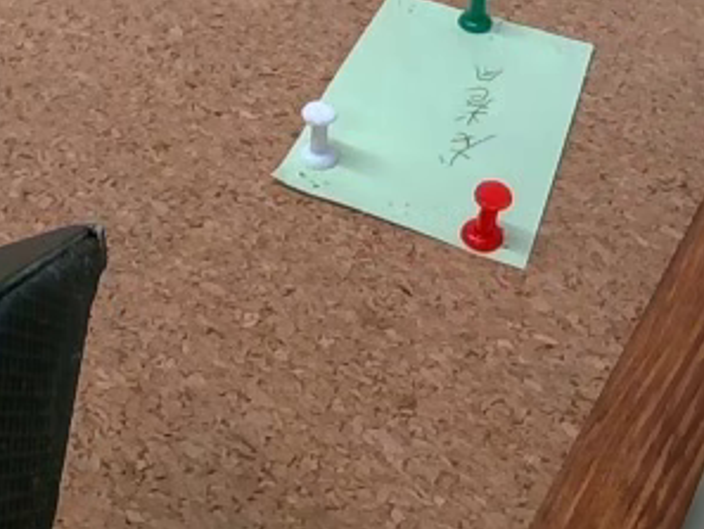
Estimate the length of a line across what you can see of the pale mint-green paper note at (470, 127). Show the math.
Actual size ≈ 5.0 cm
Edge pixels: (335, 79), (558, 158)
Apparent size = √((558 - 335)² + (158 - 79)²) = 237 px
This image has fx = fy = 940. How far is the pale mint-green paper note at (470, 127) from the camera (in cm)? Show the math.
Depth = focal length × actual size / apparent size = 940 × 5.0 / 237 = 19.8 cm
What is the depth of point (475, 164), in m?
0.188
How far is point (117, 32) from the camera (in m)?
0.212
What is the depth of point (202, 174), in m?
0.181
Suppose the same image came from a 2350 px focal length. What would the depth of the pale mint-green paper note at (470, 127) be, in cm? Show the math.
Depth = focal length × actual size / apparent size = 2350 × 5.0 / 237 = 49.6 cm
